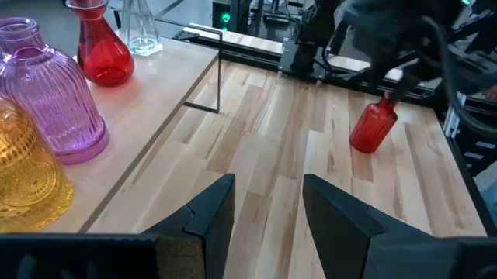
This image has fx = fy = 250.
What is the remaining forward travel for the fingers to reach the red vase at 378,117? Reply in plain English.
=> Along where the gripper points, the separation between its tips and the red vase at 378,117 is 13.9 inches.
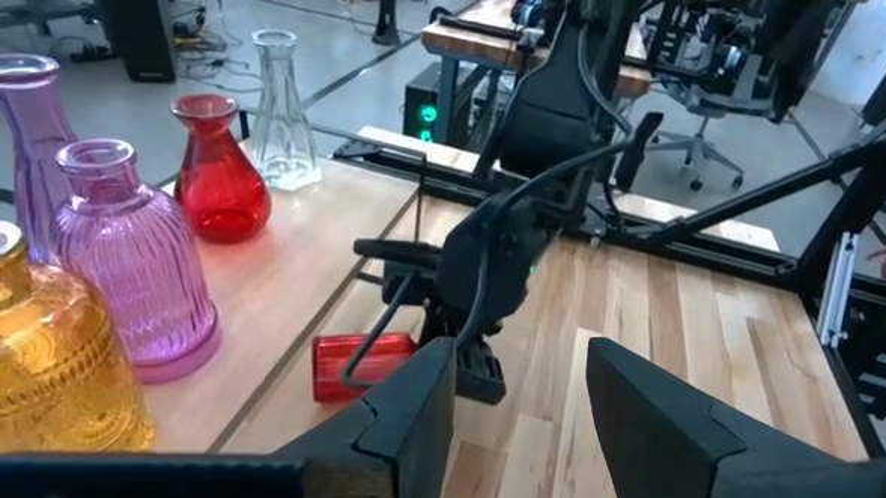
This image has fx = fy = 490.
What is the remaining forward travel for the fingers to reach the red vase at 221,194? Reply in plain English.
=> Along where the gripper points, the separation between its tips and the red vase at 221,194 is 10.5 inches.
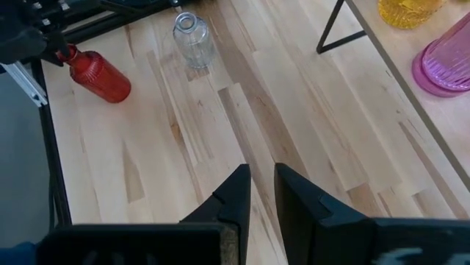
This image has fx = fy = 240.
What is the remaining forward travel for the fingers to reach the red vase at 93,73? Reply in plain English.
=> Along where the gripper points, the separation between its tips and the red vase at 93,73 is 11.1 inches.
